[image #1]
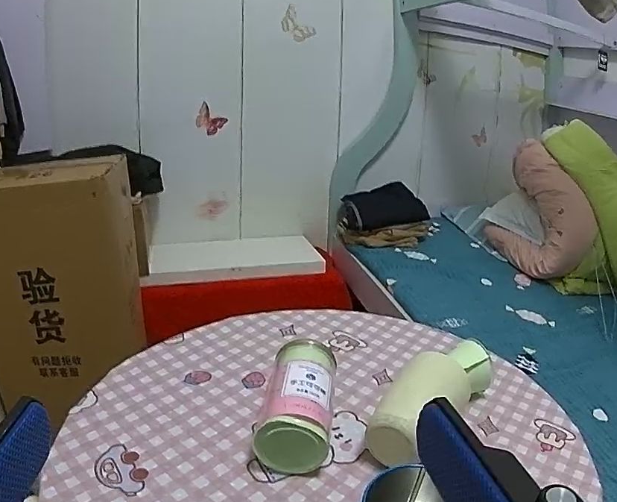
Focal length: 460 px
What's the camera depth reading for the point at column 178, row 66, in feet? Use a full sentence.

The point at column 178, row 66 appears at a camera distance of 5.4 feet.

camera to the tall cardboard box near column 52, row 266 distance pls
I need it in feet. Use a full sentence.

The tall cardboard box near column 52, row 266 sits 3.5 feet from the camera.

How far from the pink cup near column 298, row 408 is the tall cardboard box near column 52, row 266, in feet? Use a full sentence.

The pink cup near column 298, row 408 lies at a distance from the tall cardboard box near column 52, row 266 of about 3.1 feet.

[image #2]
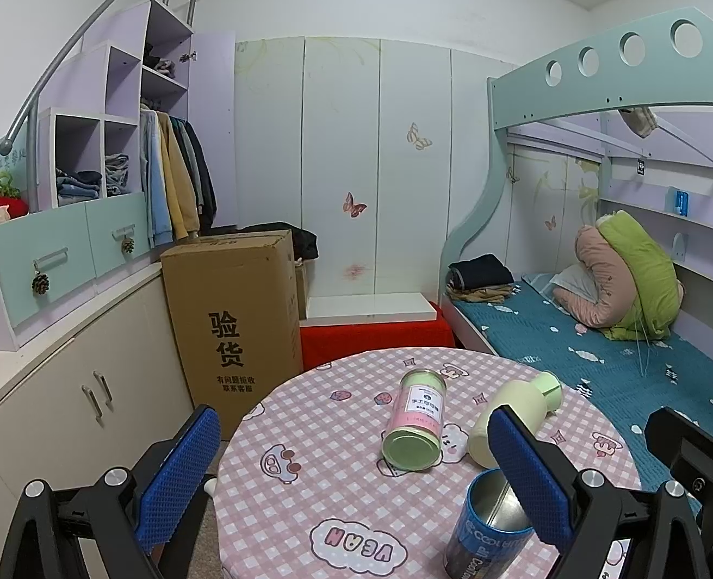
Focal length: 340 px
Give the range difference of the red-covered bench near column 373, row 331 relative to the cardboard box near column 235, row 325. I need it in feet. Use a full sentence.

The distance from the camera to the red-covered bench near column 373, row 331 exceeds that to the cardboard box near column 235, row 325 by 1.4 feet.

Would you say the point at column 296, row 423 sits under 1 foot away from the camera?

no

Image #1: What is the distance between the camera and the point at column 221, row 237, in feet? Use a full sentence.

The camera depth at the point at column 221, row 237 is 6.4 feet.

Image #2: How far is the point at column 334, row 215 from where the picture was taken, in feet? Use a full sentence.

The range from the camera to the point at column 334, row 215 is 6.0 feet.

